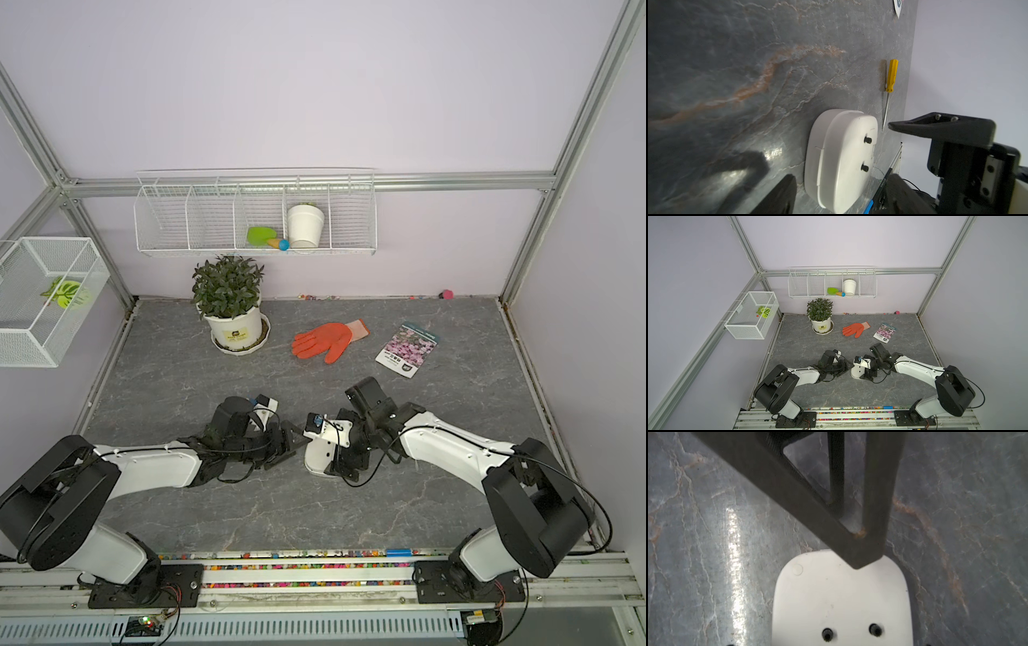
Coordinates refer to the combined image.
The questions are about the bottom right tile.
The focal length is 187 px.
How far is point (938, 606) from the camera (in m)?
0.158
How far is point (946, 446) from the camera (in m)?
0.185
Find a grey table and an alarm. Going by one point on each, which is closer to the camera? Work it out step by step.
Grey table: at (674, 561), depth ≈ 16.1 cm
Alarm: at (843, 619), depth ≈ 11.6 cm
Depths: 11.6 < 16.1
Closer to the camera: alarm
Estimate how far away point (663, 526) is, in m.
0.166
